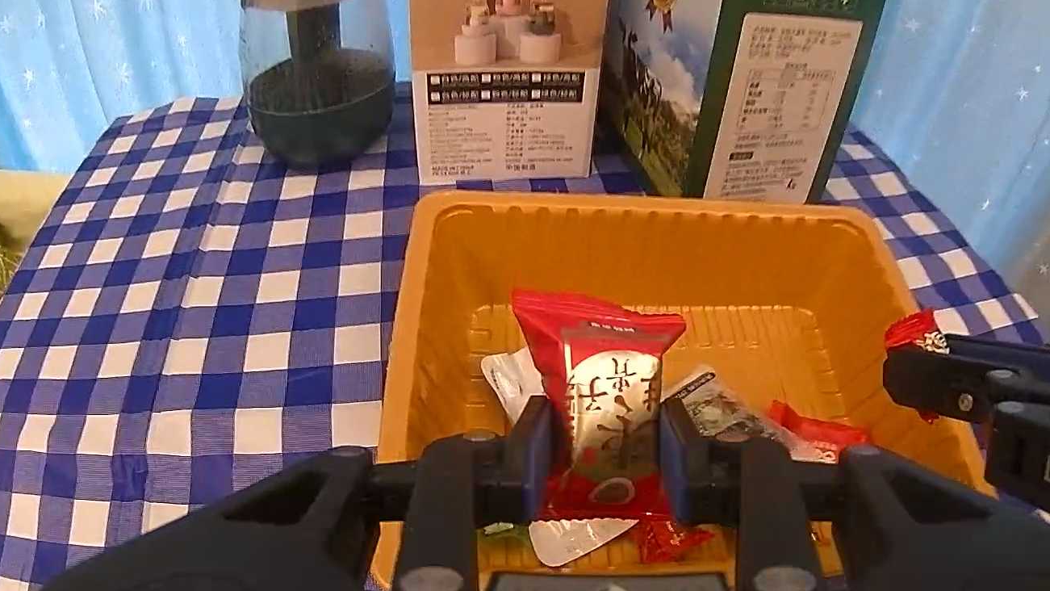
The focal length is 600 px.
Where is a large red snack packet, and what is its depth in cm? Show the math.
Position in the image: (595, 352)
Edge pixels: (582, 517), (598, 299)
Apparent size = √((598 - 582)² + (517 - 299)²) = 219 px
True size ≈ 5.9 cm
Depth = focal length × true size / apparent size = 600 × 5.9 / 219 = 16.2 cm
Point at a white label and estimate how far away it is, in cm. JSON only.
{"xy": [792, 64], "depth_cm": 35.4}
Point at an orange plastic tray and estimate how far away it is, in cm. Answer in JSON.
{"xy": [788, 297], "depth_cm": 37.8}
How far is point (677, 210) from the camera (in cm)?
33.6
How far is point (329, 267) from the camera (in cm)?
36.6
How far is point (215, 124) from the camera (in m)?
0.479
